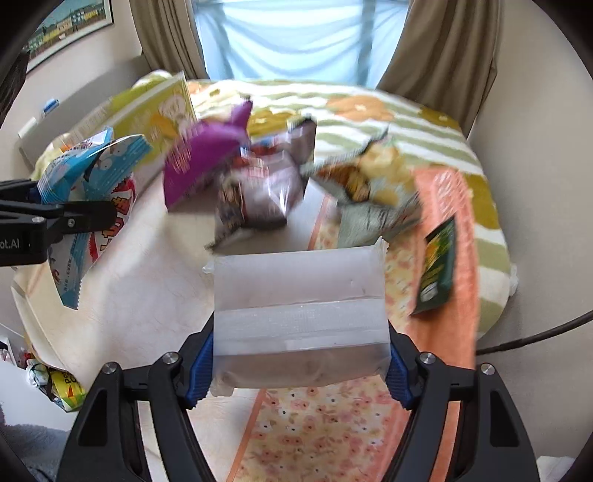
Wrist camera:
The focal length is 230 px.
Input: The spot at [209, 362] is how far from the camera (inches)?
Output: 3.0 in
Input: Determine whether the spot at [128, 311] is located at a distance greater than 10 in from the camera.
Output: No
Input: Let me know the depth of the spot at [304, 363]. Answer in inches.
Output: 3.0 in
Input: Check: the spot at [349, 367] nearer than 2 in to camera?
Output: No
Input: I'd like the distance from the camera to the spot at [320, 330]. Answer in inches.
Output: 3.0 in
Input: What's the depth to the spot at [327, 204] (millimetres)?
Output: 206 mm
